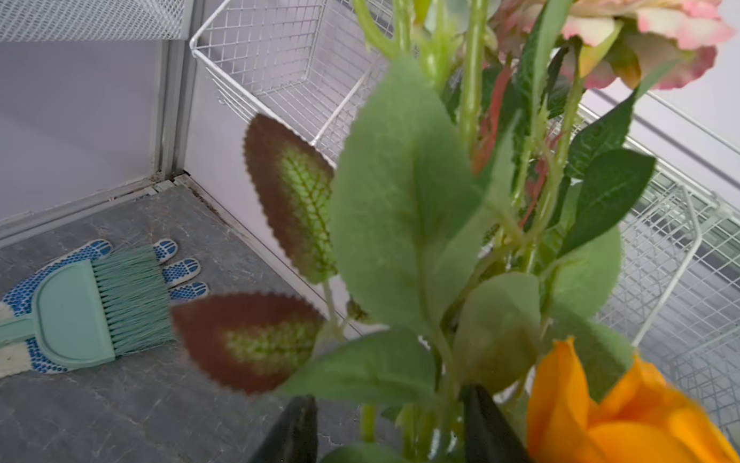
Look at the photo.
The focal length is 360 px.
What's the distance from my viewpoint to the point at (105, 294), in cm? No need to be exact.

43 cm.

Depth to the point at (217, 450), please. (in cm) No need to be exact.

38 cm or so.

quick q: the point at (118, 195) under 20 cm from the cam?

no

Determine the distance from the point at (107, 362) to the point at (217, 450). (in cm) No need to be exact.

About 14 cm apart.

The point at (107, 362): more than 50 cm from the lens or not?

no

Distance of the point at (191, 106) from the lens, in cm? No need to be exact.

Around 51 cm.

